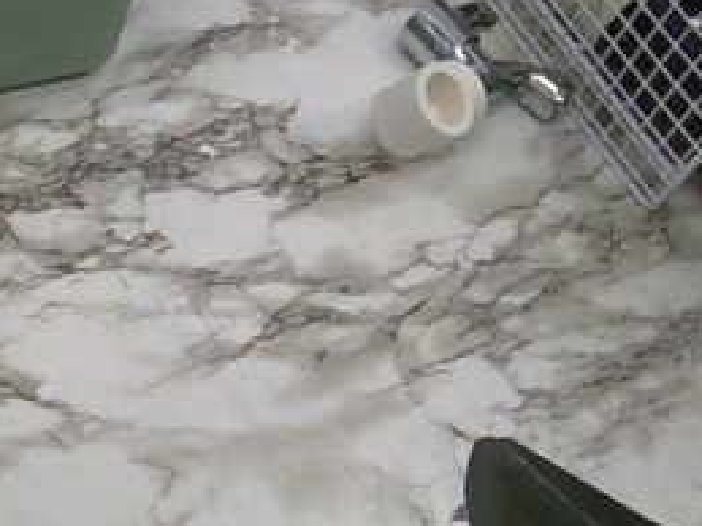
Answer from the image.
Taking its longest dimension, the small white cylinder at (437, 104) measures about 2.2 in.
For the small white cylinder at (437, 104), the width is 1.3 in.
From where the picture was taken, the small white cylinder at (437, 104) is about 18.8 in away.
